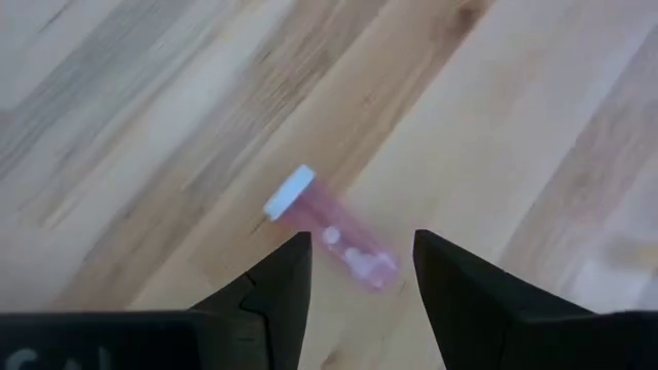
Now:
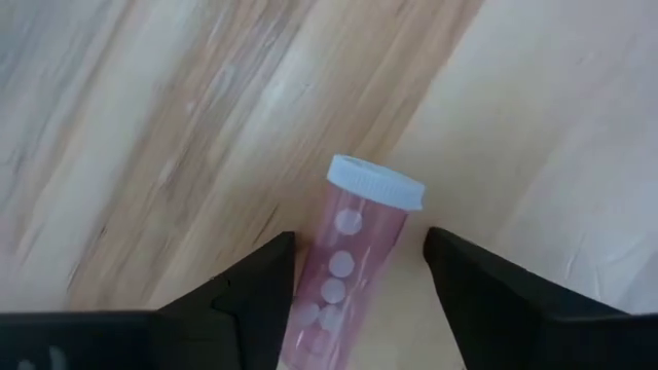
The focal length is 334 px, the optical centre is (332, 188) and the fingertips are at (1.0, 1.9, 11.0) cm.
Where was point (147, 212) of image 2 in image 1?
[171, 203]
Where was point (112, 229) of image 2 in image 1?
[137, 214]
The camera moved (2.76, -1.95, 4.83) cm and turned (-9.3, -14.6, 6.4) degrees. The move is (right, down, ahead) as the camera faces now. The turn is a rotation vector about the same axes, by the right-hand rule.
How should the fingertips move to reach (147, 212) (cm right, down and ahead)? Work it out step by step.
In image 1: (171, 203)
Lens distortion: small
Without the rotation = (171, 203) rotated by (9.3, 14.6, -6.4) degrees = (266, 161)
Shift in x = 266 - 147 = 119 px
Pixels from centre = 266 - 332 = -66 px
Depth = (focal length · move right - pixels from centre · move ahead) / shift = (334 · 2.76 - (-66) · 4.83) / 119 = (921.84 - (-318.78)) / 119 = 1240.62 / 119 = 10.4 cm
Right of the camera = (x - centre x) · depth / focal length = (147 - 332) · 10.4 / 334 = -5.8 cm
Down from the camera = (y - centre y) · depth / focal length = (212 - 188) · 10.4 / 334 = 0.7 cm
Offset = (right, down, depth) - fingertips = (-5.8, 0.7, 10.4) - (1.0, 1.9, 11.0) = (-6.8, -1.2, -0.6) cm
If I closed now, would that point be between the fingertips? no
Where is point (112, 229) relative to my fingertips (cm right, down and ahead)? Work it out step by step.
In image 1: (137, 214)
Lens distortion: small
Without the rotation = (137, 214) rotated by (9.3, 14.6, -6.4) degrees = (239, 175)
Shift in x = 239 - 112 = 127 px
Pixels from centre = 239 - 332 = -93 px
Depth = (focal length · move right - pixels from centre · move ahead) / shift = (334 · 2.76 - (-93) · 4.83) / 127 = (921.84 - (-449.19)) / 127 = 1371.03 / 127 = 10.8 cm
Right of the camera = (x - centre x) · depth / focal length = (112 - 332) · 10.8 / 334 = -7.1 cm
Down from the camera = (y - centre y) · depth / focal length = (229 - 188) · 10.8 / 334 = 1.3 cm
Offset = (right, down, depth) - fingertips = (-7.1, 1.3, 10.8) - (1.0, 1.9, 11.0) = (-8.1, -0.6, -0.2) cm
If I closed now, would that point be between the fingertips? no
